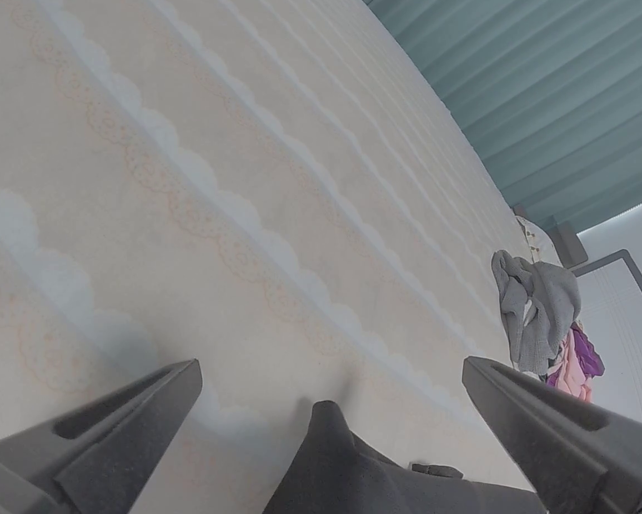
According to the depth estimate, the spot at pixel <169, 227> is 11.1 cm from the camera.
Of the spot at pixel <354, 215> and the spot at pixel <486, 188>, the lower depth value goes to the spot at pixel <354, 215>.
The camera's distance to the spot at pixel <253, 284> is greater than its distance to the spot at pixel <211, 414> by 3.2 cm.
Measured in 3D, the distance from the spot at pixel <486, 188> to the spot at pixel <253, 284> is 85.7 cm.
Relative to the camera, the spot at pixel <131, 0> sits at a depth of 12.2 cm.
